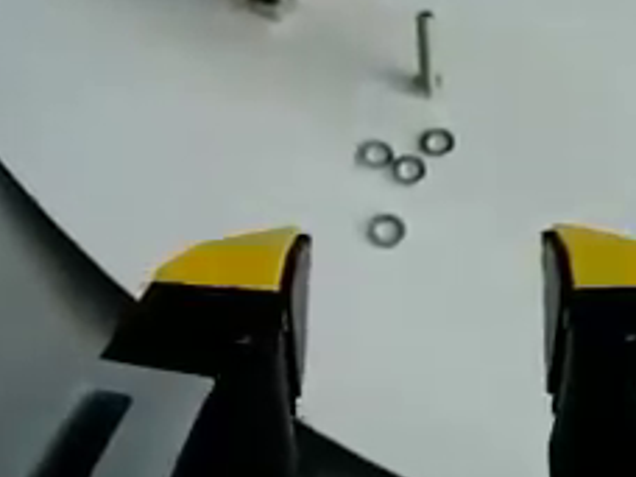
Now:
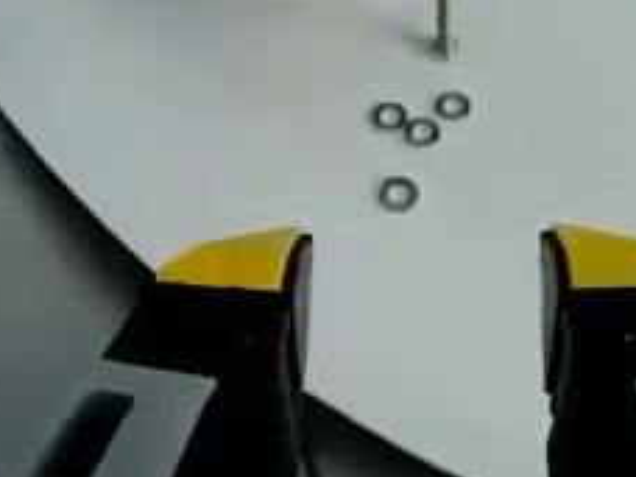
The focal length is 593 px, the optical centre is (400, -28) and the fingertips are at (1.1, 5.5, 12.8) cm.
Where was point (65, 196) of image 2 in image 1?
[59, 239]
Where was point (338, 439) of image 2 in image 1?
[335, 470]
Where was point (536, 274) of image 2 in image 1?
[538, 277]
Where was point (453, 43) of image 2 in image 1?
[436, 80]
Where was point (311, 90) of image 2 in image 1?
[295, 131]
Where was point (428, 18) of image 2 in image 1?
[411, 56]
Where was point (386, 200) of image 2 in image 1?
[374, 236]
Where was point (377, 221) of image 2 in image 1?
[367, 256]
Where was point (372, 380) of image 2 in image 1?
[368, 408]
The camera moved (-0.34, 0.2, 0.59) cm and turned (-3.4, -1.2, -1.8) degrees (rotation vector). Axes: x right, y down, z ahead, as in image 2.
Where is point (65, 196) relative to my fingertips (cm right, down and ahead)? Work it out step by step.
Match in image 1: (59, 239)
Lens distortion: too large to triangulate
Depth by eye ≈ 28.5 cm
Right of the camera ≈ -19.4 cm
Down from the camera ≈ 13.0 cm
Offset = (right, down, depth) − fingertips = (-19.4, 13.0, 28.5) − (1.1, 5.5, 12.8) = (-20.5, 7.5, 15.7) cm
Would the fingertips close on that exact spot? no
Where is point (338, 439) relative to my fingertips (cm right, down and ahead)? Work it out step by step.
Match in image 1: (335, 470)
Lens distortion: too large to triangulate
Depth by eye ≈ 18.5 cm
Right of the camera ≈ -2.5 cm
Down from the camera ≈ 19.1 cm
Offset = (right, down, depth) − fingertips = (-2.5, 19.1, 18.5) − (1.1, 5.5, 12.8) = (-3.6, 13.6, 5.7) cm
Would the fingertips close on that exact spot? no
